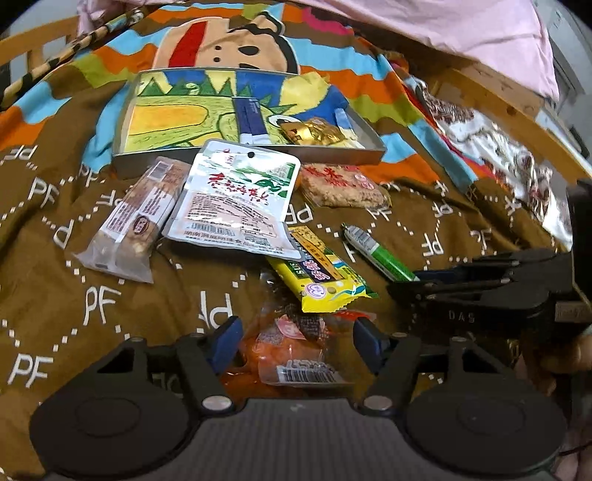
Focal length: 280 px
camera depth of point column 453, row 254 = 27.7 centimeters
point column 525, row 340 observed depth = 10.6 centimeters
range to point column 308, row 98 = 45.4 centimeters
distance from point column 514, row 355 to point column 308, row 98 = 51.3 centimeters
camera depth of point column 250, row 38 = 44.1 centimeters
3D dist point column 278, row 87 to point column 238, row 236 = 38.8 centimeters
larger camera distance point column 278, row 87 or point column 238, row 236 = point column 278, row 87
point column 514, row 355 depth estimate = 20.0 centimeters
